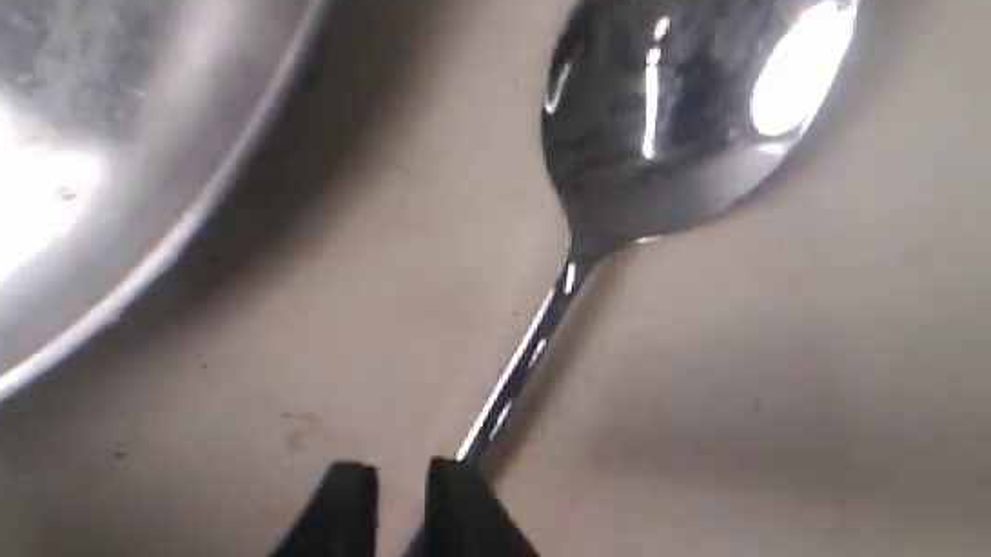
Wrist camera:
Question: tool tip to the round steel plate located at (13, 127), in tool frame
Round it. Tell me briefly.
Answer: 0.06 m to the left, 0.04 m up and 0.05 m forward.

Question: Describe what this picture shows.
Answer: A shiny metal spoon lies on a pale surface next to the edge of a round metal dish, with dark gripper tips at the bottom.

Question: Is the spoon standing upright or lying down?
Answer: Lying down.

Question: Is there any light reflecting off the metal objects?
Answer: Yes, there is.

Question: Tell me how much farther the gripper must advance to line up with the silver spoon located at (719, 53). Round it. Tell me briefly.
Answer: Around 0.03 m to go.

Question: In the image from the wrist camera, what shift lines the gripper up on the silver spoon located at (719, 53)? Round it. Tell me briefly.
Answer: Just 0.05 m to the right and 0.06 m up.

